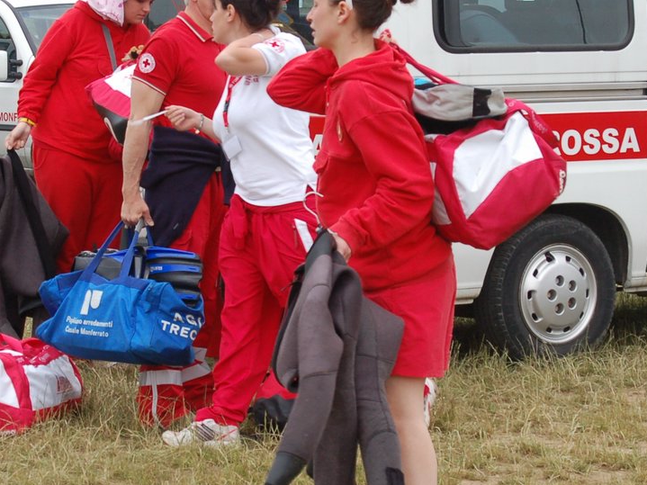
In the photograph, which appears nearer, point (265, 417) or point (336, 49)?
point (336, 49)

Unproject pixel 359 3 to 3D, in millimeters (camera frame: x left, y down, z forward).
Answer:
(-100, -672, 4544)

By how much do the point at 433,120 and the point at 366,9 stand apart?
364 millimetres

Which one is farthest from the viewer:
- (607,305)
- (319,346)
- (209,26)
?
(607,305)

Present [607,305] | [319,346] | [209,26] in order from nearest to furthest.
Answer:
1. [319,346]
2. [209,26]
3. [607,305]

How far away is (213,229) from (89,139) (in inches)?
26.4

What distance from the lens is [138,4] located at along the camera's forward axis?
686 centimetres

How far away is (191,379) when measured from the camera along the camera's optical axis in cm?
662

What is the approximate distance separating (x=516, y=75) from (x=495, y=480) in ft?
6.59

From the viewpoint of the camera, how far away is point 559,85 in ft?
23.5

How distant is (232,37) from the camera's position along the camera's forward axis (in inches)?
230

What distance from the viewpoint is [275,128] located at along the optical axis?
590cm

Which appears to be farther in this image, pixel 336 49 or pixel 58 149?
pixel 58 149

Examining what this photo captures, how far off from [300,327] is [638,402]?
297 cm

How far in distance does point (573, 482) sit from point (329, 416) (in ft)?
5.66

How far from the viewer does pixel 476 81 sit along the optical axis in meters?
7.01

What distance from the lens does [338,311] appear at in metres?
4.32

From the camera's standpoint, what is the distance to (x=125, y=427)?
21.2 ft

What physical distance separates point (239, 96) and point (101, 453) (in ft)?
4.69

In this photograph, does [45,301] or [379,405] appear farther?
[45,301]

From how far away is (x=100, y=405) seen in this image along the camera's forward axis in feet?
22.1

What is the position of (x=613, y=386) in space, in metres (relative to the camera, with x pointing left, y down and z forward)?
(-1.26, 0.63, 7.12)

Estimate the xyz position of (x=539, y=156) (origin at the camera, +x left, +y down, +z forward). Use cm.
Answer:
(-61, -24, 458)
